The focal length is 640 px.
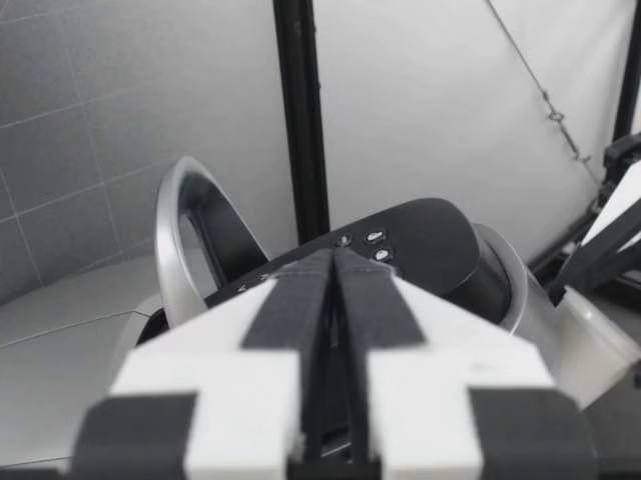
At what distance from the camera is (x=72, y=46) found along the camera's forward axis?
338mm

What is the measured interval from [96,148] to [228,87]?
0.10m

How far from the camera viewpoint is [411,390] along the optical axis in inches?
2.42

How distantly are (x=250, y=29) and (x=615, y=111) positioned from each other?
0.53 m

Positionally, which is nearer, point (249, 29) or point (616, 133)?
point (249, 29)

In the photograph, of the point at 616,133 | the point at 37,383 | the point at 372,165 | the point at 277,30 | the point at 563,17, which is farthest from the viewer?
the point at 616,133

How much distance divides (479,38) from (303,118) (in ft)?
0.63

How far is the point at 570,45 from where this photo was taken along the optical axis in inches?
25.52

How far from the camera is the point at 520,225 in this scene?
72.2cm

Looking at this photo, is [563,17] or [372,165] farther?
[563,17]

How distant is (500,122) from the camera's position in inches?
24.17

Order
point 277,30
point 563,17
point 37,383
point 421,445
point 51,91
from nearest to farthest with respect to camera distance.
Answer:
1. point 421,445
2. point 37,383
3. point 51,91
4. point 277,30
5. point 563,17

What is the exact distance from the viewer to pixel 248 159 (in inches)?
17.56

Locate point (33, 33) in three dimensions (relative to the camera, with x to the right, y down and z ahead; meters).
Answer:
(-0.155, -0.103, 0.322)

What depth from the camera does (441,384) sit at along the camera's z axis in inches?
2.45

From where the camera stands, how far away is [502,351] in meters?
0.07

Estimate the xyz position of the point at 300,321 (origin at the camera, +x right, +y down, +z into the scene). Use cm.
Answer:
(-0.5, 1.1, 8.0)

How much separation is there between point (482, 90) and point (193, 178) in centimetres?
38.5

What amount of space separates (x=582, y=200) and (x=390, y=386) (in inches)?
31.86

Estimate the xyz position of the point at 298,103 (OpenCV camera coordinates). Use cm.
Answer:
(-2.9, -9.3, 44.5)

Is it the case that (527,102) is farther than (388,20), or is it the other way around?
(527,102)

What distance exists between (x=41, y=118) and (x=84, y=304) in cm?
10.4

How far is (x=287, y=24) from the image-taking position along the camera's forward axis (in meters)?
0.41
